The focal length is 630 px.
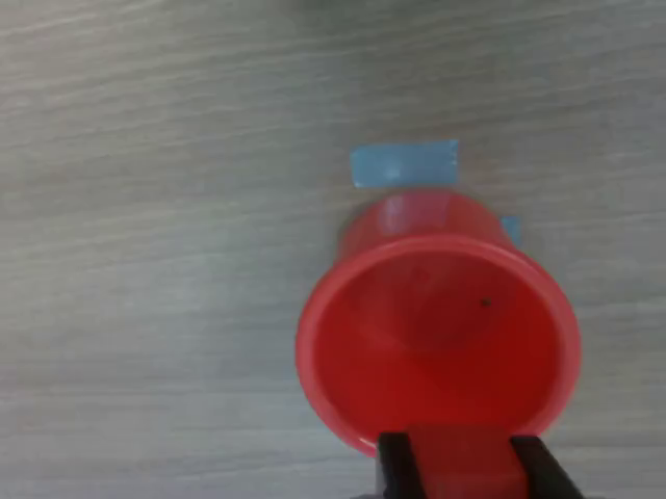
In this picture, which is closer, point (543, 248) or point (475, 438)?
point (475, 438)

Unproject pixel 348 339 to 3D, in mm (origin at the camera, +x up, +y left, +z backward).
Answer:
(-38, -7, -272)

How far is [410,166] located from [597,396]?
0.145 meters

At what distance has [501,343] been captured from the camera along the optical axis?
0.266 metres

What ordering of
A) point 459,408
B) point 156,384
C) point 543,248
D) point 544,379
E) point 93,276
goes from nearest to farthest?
point 544,379 < point 459,408 < point 543,248 < point 93,276 < point 156,384

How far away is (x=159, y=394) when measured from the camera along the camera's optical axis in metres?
0.326

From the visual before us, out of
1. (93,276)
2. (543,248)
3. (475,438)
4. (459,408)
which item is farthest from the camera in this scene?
(93,276)

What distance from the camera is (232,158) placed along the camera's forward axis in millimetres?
271

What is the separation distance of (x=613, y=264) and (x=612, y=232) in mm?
15

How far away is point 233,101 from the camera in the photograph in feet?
0.855

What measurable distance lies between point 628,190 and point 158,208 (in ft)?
0.652

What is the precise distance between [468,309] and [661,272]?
82 mm

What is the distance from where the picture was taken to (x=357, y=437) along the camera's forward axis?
0.232 m

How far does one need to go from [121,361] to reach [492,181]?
7.82 inches

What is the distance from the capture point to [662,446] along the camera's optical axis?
31.3 centimetres

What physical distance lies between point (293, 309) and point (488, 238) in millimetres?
123

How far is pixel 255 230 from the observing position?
28.3 cm

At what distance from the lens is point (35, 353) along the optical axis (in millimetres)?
322

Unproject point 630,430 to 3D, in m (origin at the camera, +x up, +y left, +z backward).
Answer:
(-0.087, -0.144, -0.310)

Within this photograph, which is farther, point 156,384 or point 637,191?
point 156,384

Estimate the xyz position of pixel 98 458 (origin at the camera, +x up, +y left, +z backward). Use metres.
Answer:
(-0.112, 0.126, -0.347)

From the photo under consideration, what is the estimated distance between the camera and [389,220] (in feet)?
0.755

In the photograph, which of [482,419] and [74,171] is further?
[74,171]
